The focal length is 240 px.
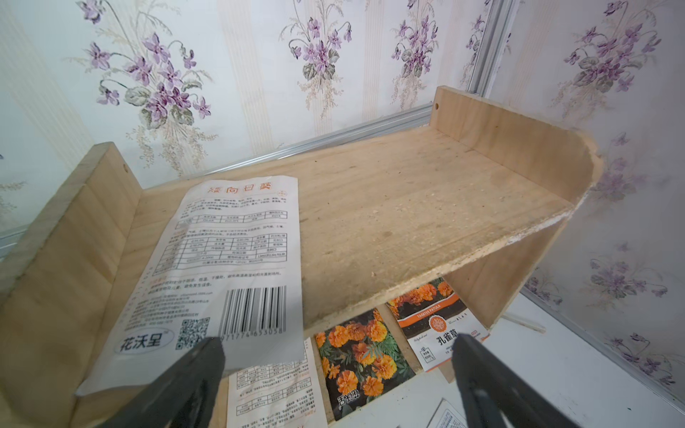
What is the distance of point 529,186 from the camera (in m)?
0.24

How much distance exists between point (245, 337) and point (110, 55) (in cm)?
31.4

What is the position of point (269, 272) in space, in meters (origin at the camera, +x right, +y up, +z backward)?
(-0.047, -0.039, -0.163)

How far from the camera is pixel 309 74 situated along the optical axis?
1.285 ft

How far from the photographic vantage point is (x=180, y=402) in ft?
0.23

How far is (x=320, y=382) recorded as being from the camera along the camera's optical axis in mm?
299

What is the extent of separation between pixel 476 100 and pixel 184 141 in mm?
378

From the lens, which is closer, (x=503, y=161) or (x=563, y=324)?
(x=503, y=161)

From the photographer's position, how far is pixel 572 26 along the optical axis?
467mm

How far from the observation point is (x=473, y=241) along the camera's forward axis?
0.618 ft

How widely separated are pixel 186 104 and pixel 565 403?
80.4 cm

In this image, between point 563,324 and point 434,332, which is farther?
point 563,324

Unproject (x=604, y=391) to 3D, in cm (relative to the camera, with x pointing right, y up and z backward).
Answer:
(52.5, -33.3, -47.1)

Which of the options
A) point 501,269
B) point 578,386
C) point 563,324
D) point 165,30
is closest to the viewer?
point 165,30

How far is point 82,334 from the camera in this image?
4.96 inches

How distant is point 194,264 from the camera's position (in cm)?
16.7

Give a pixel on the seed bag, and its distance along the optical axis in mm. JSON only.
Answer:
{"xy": [229, 259], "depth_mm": 171}

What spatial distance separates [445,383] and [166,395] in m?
0.57
